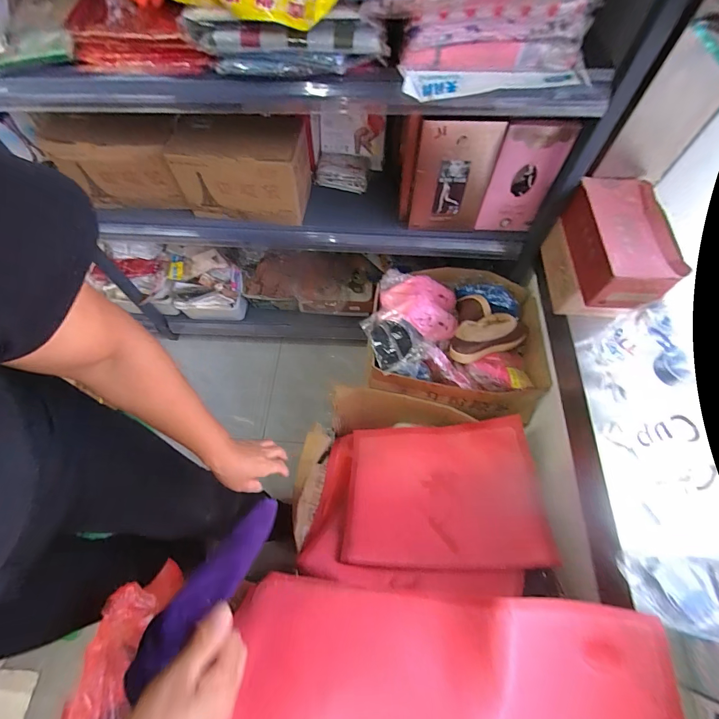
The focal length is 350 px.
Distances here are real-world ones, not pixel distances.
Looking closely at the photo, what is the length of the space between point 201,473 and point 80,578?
224mm

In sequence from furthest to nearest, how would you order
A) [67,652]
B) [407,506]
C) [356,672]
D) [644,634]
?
[67,652] → [407,506] → [644,634] → [356,672]

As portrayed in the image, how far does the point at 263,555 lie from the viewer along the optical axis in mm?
1045

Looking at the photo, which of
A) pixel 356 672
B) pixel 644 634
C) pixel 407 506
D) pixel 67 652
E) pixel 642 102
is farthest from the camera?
pixel 67 652

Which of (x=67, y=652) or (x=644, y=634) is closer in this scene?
(x=644, y=634)

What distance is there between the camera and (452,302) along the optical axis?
100.7 centimetres

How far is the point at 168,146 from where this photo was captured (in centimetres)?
76.7

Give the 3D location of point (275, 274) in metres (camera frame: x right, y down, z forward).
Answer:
(-0.292, -0.295, 1.232)

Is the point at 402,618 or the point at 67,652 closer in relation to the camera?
the point at 402,618

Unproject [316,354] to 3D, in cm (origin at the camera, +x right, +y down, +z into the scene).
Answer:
(-16.7, -1.9, 137.9)

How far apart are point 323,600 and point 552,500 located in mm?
637

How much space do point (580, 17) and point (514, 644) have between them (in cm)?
85.4

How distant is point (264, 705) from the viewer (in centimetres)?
43.3

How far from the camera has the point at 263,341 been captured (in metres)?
1.37

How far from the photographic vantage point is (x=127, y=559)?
0.63 m

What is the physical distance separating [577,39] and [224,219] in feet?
2.53

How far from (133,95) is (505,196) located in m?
0.76

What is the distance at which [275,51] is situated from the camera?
54.4cm

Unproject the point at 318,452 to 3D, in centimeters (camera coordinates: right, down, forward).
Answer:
(-11.4, 26.0, 99.2)

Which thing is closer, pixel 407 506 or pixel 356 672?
pixel 356 672

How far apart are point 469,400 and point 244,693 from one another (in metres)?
0.69

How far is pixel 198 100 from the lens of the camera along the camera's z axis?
632 mm

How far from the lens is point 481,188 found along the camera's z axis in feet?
2.62
